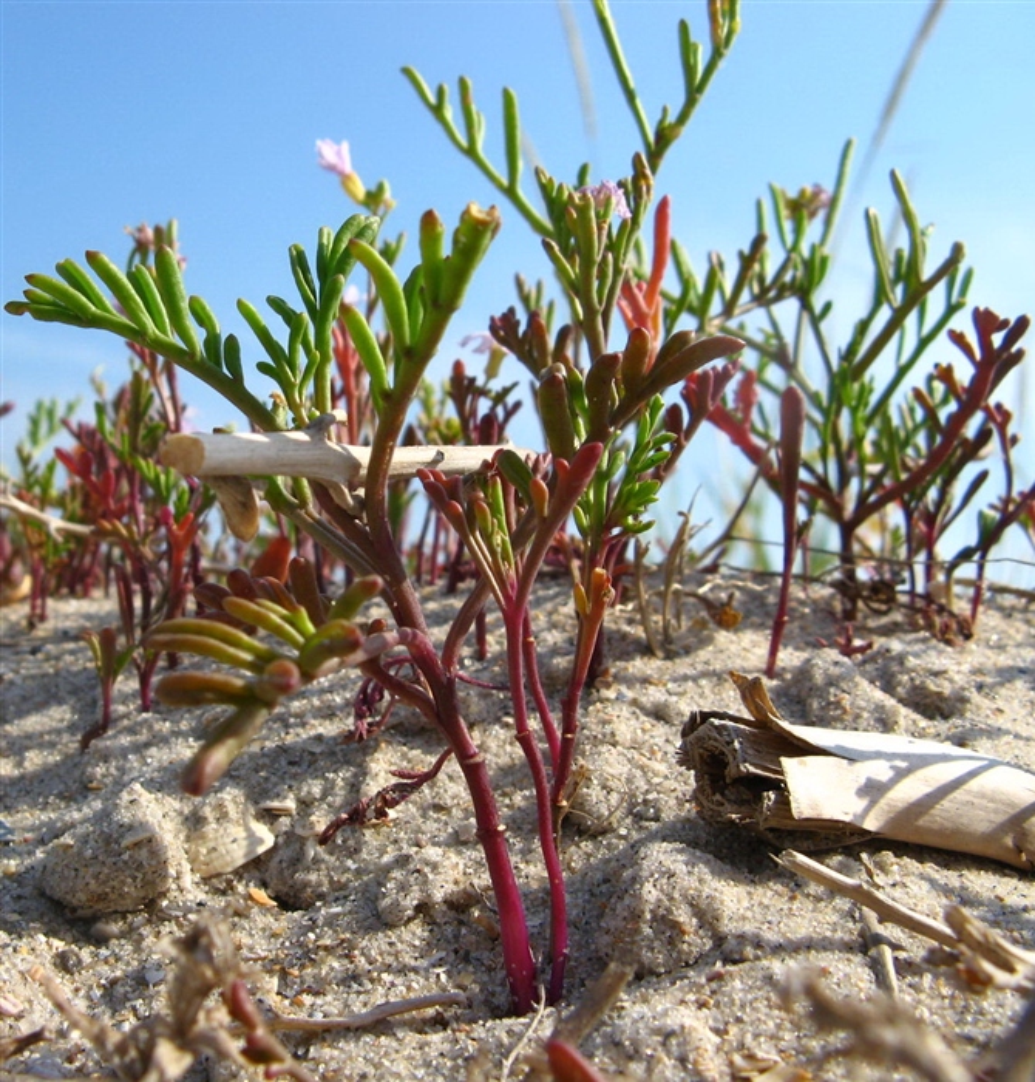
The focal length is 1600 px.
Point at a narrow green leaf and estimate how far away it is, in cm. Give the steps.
Pixel: (386, 291)
Endpoints: (363, 241), (408, 347)
Size in the image = √((408 − 363)² + (347 − 241)²) = 115 px
Physical size ≈ 2.0 cm
Distance from the camera = focal length × physical size ÷ size in the image = 1600 × 2.0 ÷ 115 = 27.8 cm
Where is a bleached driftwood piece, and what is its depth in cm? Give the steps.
Pixel: (300, 461)
Endpoints: (164, 464), (529, 452)
Size in the image = √((529 − 164)² + (464 − 452)²) = 365 px
Physical size ≈ 6.5 cm
Distance from the camera = focal length × physical size ÷ size in the image = 1600 × 6.5 ÷ 365 = 28.5 cm
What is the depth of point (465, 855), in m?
0.37
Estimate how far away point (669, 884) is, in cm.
32.7
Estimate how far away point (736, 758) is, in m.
0.34
